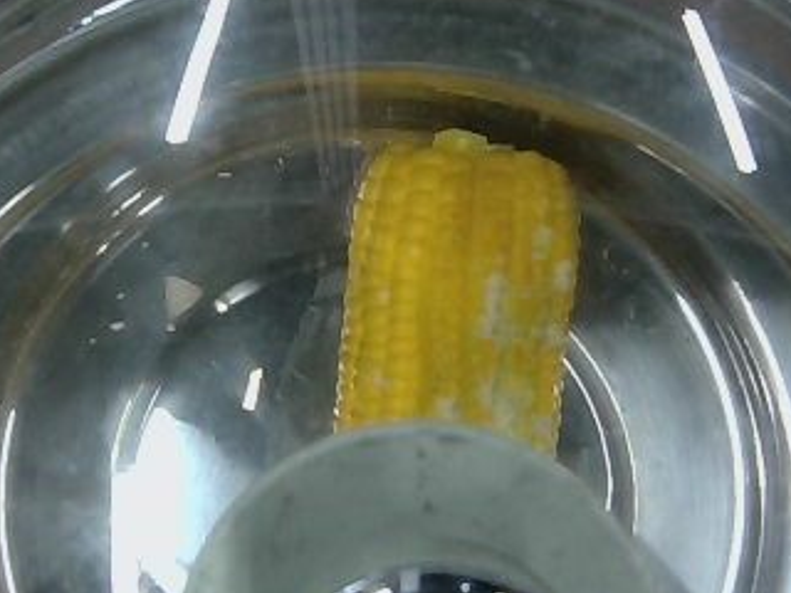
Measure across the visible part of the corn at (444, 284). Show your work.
Real size: about 5.0 cm
Edge pixels: (346, 273), (575, 299)
Apparent size = sqrt((575 - 346)^2 + (299 - 273)^2) = 230 px
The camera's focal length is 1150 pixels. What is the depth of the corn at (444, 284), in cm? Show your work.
Distance = focal length * real size / apparent size = 1150 * 5.0 / 230 = 25.0 cm
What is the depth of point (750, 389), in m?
0.266
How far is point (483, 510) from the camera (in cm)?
15.9
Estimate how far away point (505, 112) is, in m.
0.234
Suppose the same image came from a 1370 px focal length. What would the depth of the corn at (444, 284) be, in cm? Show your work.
Distance = focal length * real size / apparent size = 1370 * 5.0 / 230 = 29.8 cm
